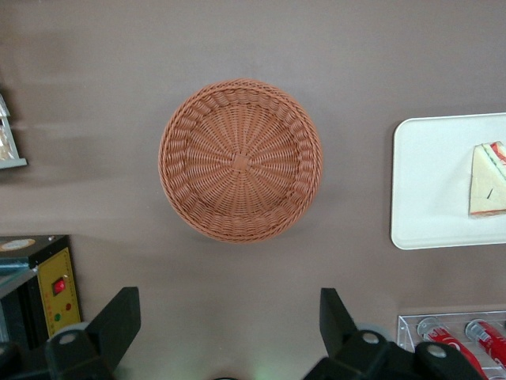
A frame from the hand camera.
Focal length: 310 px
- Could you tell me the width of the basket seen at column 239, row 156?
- 28.7 cm
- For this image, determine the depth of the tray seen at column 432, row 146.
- 59.6 cm
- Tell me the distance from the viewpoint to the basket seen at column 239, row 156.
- 58.6 cm
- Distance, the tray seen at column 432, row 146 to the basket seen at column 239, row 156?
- 37.7 cm
